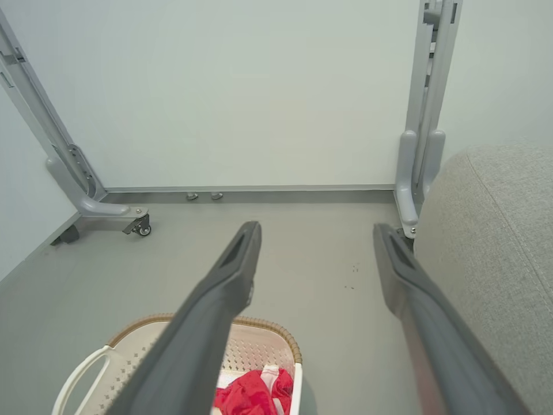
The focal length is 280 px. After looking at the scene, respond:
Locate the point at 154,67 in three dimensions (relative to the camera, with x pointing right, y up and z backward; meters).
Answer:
(-0.291, 0.336, -0.698)

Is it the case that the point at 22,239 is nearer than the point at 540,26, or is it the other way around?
the point at 540,26

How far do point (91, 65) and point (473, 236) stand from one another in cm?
88.6

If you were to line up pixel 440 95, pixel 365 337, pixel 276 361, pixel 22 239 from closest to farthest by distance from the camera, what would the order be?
pixel 276 361 < pixel 365 337 < pixel 440 95 < pixel 22 239

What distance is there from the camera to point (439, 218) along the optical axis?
1.257 ft

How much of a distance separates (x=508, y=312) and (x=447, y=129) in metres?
0.545

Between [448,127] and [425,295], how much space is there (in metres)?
0.709

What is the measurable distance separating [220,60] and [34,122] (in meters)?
0.496

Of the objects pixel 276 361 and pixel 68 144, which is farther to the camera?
pixel 68 144

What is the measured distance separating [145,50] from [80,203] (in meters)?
0.462

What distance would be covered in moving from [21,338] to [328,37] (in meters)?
0.941

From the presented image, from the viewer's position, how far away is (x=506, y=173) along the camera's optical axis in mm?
311

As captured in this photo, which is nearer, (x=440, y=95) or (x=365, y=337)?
(x=365, y=337)

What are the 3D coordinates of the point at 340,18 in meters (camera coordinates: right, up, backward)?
(0.131, 0.386, -0.560)

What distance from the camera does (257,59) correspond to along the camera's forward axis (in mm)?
641

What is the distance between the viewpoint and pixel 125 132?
32.57 inches

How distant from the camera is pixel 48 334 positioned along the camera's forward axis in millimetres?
653

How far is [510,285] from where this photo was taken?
231 millimetres

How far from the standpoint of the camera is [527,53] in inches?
20.15

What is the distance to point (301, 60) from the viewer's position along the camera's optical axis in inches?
24.55

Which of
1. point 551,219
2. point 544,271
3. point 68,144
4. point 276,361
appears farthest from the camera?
point 68,144

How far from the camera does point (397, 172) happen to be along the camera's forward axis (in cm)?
72.1

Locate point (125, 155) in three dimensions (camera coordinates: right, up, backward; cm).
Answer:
(-44.3, 15.4, -87.6)
